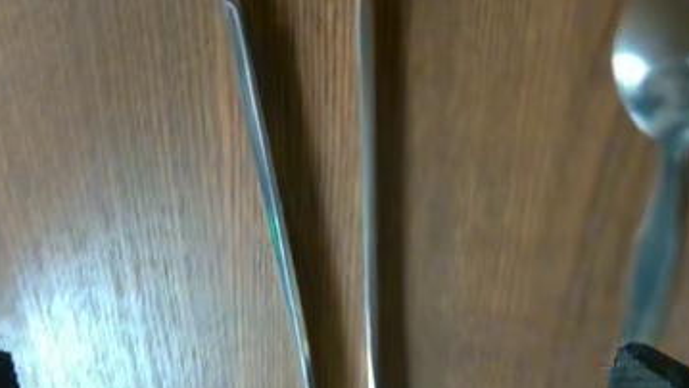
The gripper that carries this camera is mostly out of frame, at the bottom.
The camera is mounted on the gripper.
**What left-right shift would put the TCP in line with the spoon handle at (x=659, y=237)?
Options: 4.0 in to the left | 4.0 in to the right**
4.0 in to the right

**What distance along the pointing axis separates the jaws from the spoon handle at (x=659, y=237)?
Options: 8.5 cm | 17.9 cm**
8.5 cm

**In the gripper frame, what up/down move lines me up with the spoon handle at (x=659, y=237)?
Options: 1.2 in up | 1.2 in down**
1.2 in down

